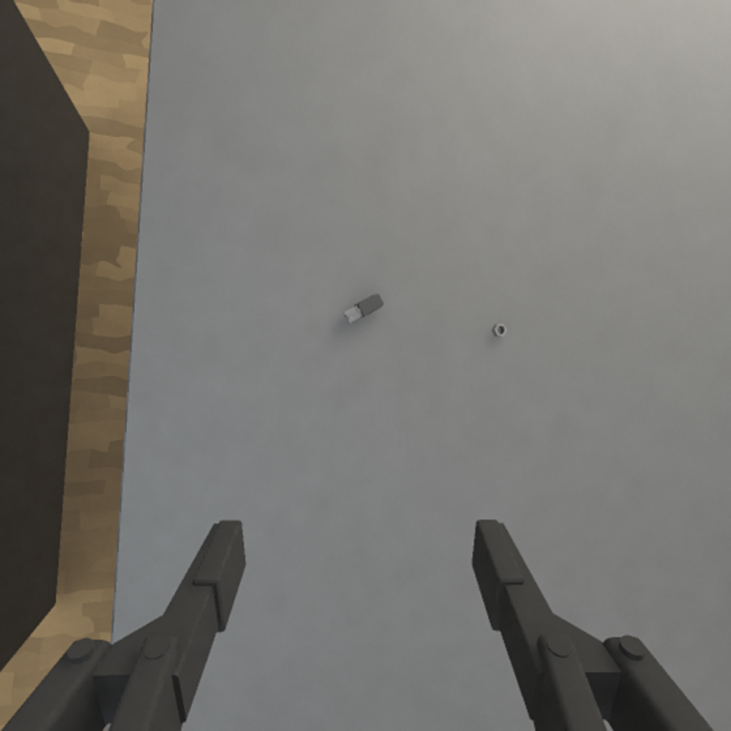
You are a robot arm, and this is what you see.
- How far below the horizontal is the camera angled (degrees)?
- 74 deg
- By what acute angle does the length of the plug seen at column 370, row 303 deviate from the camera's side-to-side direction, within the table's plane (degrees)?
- 30 deg
